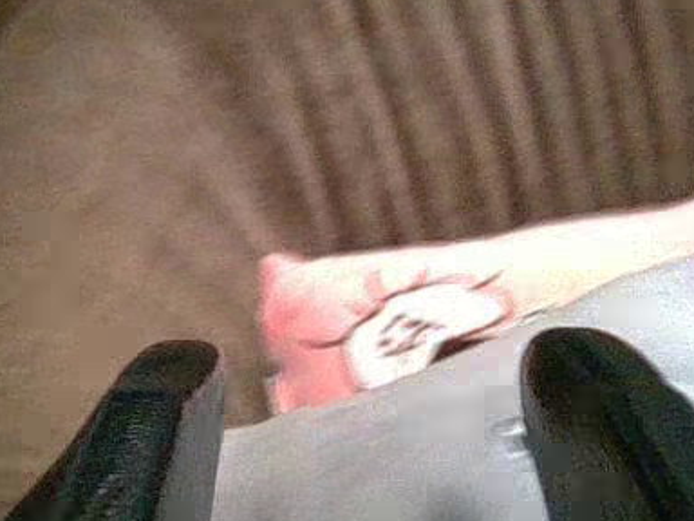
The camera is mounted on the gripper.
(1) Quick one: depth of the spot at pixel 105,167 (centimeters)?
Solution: Around 36.4 cm.
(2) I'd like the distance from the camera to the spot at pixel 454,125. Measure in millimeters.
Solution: The spot at pixel 454,125 sits about 485 mm away.
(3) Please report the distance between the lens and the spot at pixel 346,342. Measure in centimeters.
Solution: Depth: 39.1 cm.
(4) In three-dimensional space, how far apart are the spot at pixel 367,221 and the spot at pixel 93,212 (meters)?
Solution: About 0.181 m, straight-line.
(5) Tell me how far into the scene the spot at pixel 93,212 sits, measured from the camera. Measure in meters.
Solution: The spot at pixel 93,212 sits about 0.351 m away.
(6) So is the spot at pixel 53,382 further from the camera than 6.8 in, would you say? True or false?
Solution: True.
